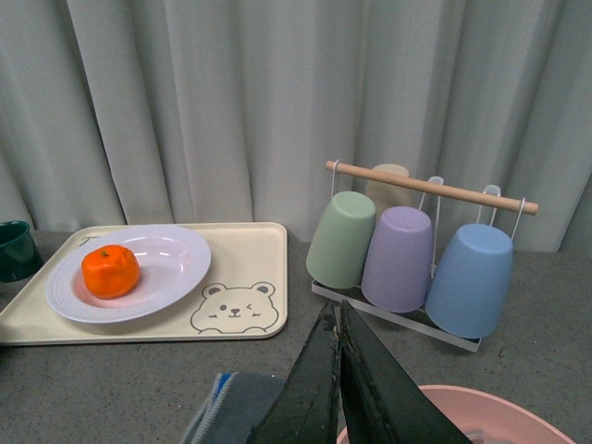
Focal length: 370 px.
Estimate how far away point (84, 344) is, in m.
0.46
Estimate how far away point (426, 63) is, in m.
0.50
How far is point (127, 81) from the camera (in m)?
0.52
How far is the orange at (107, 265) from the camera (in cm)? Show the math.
Real span ≈ 7.1 cm
Edge pixels: (100, 248), (121, 295)
Apparent span = √((121 - 100)² + (295 - 248)²) = 51 px
Distance from the camera = focal length · real span / apparent span = 370 · 7.1 / 51 = 51.5 cm
